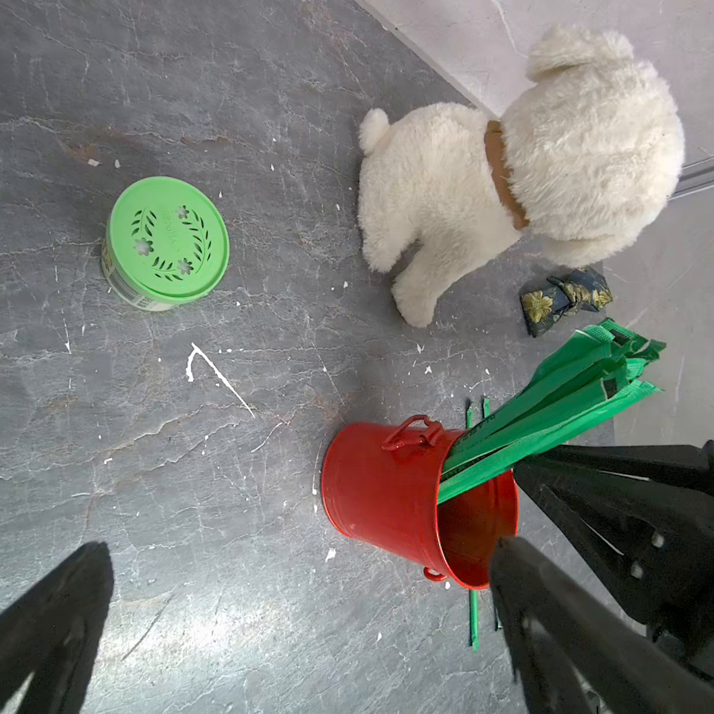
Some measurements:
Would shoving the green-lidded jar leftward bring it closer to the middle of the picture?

No.

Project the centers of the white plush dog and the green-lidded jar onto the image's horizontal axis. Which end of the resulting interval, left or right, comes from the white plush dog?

Right.

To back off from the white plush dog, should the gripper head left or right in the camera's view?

Left.

